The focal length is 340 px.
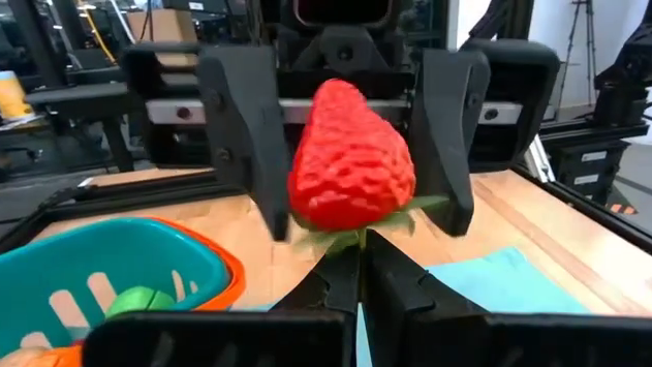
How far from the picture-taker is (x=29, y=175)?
9.831 feet

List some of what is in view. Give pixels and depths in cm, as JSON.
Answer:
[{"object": "red toy strawberry", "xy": [351, 158], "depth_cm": 8.3}]

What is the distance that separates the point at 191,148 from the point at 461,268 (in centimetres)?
27.1

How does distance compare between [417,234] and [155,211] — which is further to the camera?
[155,211]

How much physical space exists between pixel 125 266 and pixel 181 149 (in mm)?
179

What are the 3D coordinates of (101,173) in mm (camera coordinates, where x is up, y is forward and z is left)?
(92, 2969, 1997)

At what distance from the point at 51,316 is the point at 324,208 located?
11.59 inches

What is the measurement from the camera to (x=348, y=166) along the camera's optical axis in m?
0.082

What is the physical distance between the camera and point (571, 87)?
9.827ft

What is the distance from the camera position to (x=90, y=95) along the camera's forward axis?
2.551ft

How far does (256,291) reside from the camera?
33.0cm

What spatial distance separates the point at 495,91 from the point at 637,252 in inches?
11.87

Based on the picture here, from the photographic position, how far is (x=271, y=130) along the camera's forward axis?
0.376 ft

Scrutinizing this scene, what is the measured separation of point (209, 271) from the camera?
23.1 centimetres

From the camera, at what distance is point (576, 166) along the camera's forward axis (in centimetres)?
57.3

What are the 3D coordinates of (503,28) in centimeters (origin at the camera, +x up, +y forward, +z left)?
(22.2, 47.5, -25.5)

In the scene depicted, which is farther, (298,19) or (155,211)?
(155,211)

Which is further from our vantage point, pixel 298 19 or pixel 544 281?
pixel 544 281
